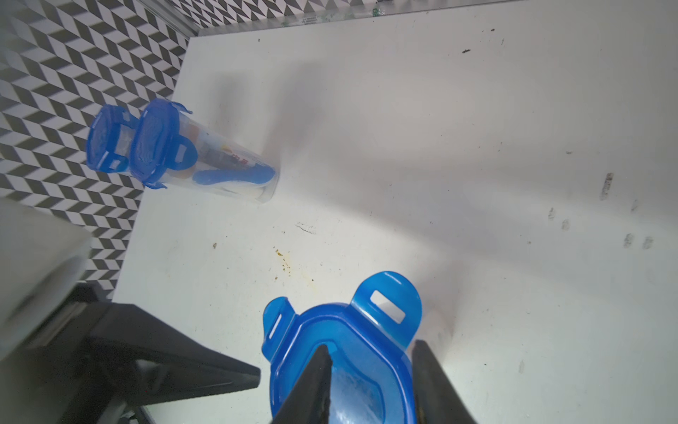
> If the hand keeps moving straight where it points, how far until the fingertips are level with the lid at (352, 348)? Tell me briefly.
14mm.
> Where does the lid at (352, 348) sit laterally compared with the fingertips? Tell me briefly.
For the lid at (352, 348): 3mm left.
